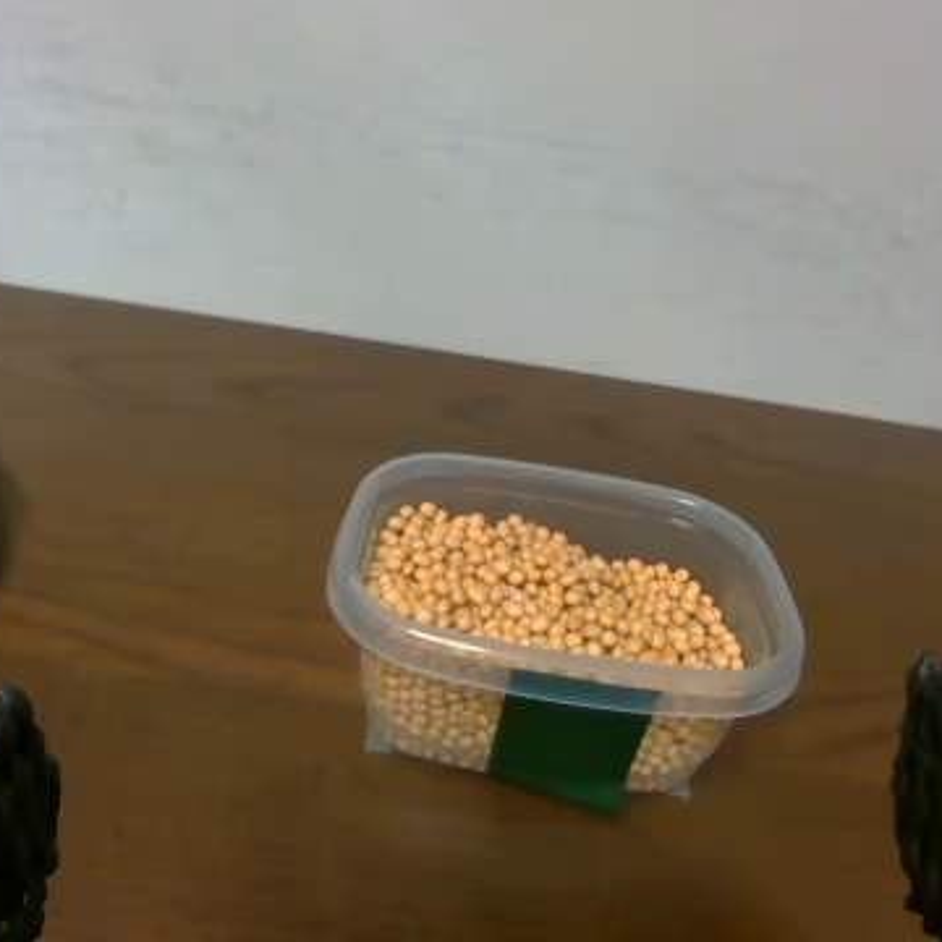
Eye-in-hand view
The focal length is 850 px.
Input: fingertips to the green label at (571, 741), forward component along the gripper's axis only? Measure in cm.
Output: 14.1cm
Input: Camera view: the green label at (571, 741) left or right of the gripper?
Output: right
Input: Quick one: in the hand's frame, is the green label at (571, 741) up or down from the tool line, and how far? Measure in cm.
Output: down: 12.4cm
